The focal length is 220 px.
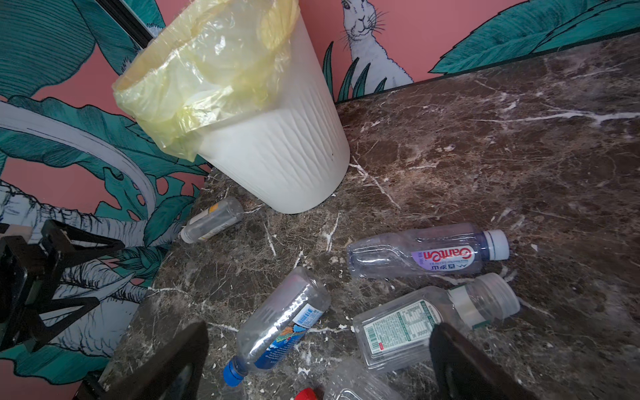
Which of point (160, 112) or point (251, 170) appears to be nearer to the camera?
point (160, 112)

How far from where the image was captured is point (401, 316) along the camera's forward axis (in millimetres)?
237

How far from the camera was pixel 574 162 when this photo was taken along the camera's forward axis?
11.16 inches

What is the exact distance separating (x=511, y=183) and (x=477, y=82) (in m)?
0.209

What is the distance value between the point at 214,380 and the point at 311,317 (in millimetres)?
214

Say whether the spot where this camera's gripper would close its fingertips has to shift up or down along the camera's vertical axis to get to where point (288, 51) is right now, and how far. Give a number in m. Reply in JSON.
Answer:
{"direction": "up", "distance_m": 0.211}

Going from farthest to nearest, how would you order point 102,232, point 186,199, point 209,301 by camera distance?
point 186,199, point 102,232, point 209,301

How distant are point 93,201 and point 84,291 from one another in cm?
19.2

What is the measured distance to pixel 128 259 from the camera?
57.8cm

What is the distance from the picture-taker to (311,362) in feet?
1.025

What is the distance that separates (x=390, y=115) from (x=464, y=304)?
36.0 centimetres

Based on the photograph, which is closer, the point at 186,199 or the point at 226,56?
the point at 226,56

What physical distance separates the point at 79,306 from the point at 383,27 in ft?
2.214

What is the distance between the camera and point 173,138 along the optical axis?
0.844ft

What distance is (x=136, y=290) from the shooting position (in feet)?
1.946

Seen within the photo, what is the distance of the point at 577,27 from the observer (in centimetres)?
36.8

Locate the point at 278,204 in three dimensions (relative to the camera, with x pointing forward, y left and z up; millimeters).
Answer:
(434, 75, 4)

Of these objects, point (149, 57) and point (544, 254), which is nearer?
point (544, 254)

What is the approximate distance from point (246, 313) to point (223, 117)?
313mm

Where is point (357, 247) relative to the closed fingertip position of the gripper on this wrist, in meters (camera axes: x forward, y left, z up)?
(0.211, -0.056, -0.002)

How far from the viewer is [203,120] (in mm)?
237

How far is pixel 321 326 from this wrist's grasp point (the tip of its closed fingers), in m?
0.262

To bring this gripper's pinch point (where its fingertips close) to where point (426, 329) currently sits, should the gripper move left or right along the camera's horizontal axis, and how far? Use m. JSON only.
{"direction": "right", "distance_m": 0.109}

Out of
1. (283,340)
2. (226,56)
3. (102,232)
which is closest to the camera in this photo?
(226,56)

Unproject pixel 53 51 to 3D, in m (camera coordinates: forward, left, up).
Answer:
(0.467, 0.547, 0.304)

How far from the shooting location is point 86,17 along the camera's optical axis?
1.669 feet

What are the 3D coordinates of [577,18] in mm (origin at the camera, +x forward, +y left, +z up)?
(360, -416, 283)
